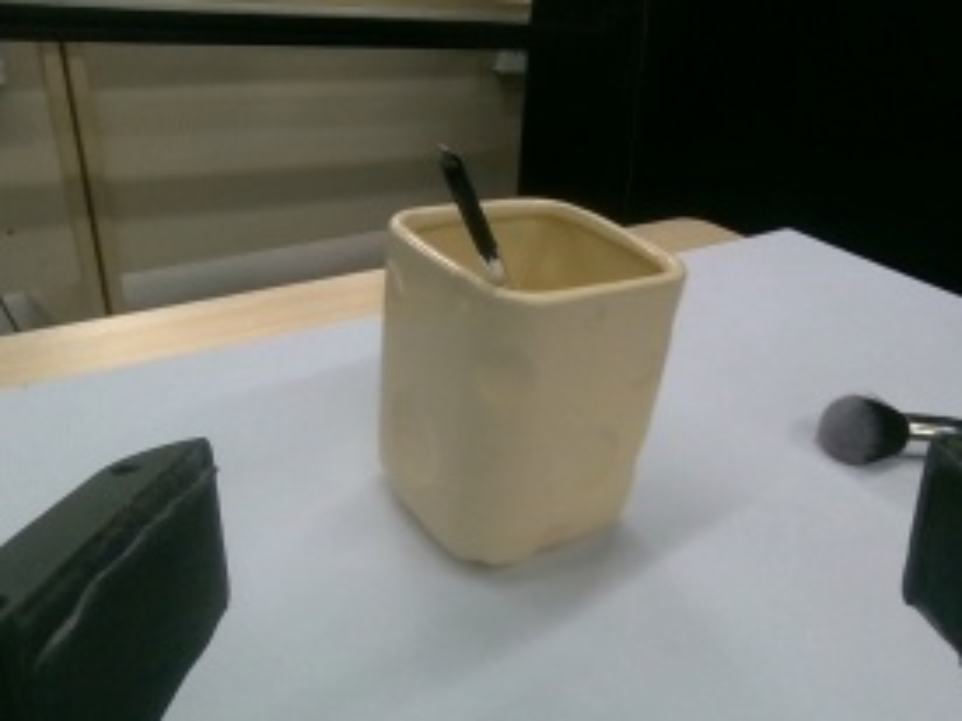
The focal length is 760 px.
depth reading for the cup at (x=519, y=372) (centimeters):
22.3
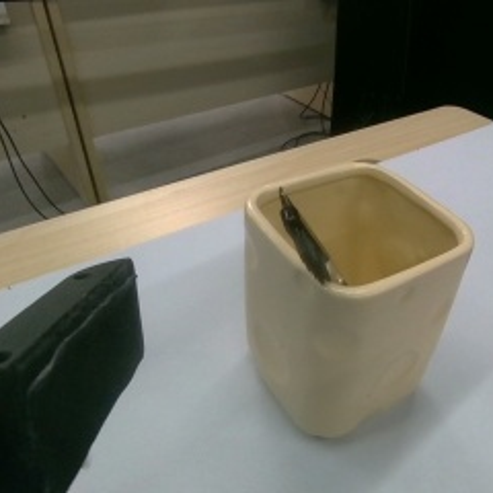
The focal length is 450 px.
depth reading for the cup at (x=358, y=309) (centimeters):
15.9
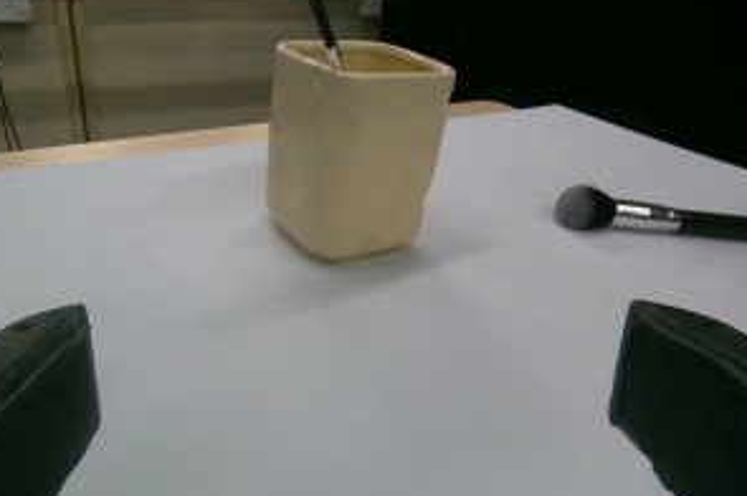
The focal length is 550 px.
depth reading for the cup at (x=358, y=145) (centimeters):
27.9
